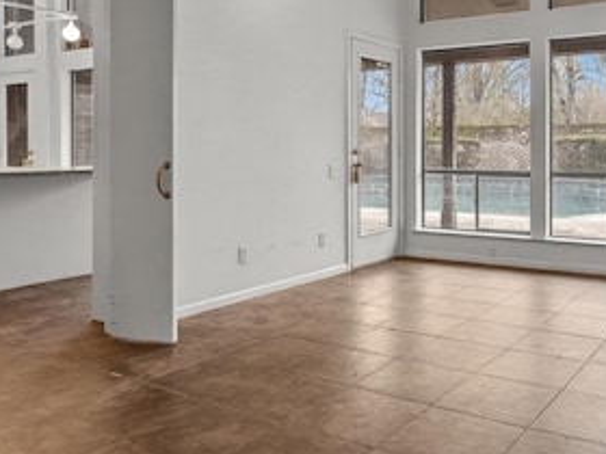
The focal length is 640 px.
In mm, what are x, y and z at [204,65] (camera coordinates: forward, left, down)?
(4904, 702, -1214)

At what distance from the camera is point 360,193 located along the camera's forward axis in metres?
6.61

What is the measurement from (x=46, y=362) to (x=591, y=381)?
122 inches

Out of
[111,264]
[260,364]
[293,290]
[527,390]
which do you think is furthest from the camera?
[293,290]

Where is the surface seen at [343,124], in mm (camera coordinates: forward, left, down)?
(6335, -419, -1028)

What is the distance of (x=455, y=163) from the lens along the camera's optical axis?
22.8 feet

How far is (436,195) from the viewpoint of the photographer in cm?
717

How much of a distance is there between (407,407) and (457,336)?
120cm

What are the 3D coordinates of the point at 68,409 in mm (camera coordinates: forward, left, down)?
(3420, 1066, 845)

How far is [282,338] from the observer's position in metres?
4.36

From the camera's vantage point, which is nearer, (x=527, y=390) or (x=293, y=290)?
(x=527, y=390)

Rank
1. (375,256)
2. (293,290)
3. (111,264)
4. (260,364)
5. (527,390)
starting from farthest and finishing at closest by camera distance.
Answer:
(375,256) > (293,290) > (111,264) > (260,364) > (527,390)

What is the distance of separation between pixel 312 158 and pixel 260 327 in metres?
1.93

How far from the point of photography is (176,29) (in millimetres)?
4293

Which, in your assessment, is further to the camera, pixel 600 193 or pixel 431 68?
pixel 431 68

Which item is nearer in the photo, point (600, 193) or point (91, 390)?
point (91, 390)

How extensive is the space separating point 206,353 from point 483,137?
397cm

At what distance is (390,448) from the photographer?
2.73 m

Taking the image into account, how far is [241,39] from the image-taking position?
5.18 meters

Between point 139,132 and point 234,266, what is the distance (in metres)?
1.35

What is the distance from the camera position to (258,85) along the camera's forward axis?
537cm

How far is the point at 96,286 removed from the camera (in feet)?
16.5

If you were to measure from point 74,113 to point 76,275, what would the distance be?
1898 mm
